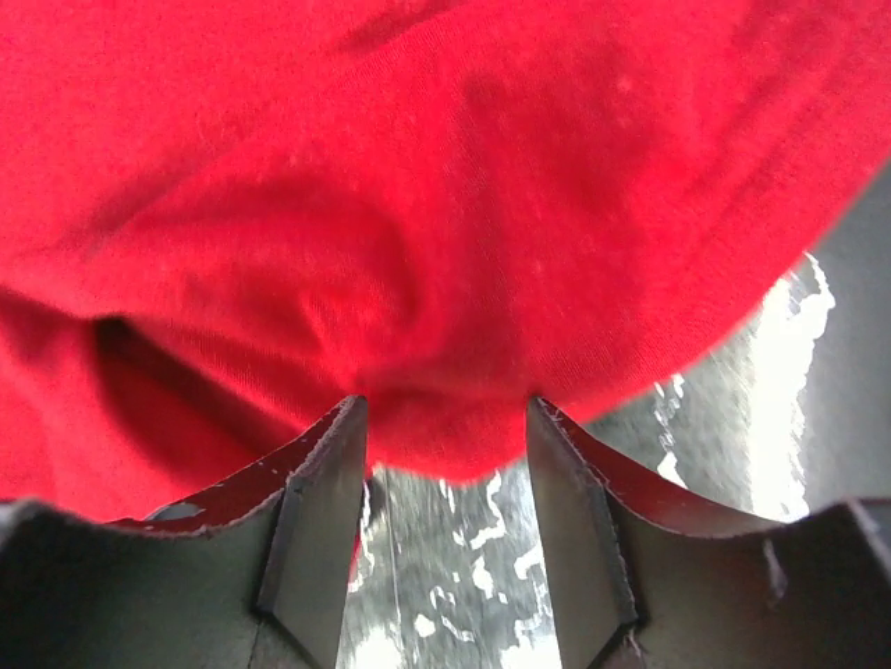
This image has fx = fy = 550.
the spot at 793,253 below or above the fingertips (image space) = above
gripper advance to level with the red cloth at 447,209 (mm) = 41
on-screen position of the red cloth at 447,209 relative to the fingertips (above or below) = above
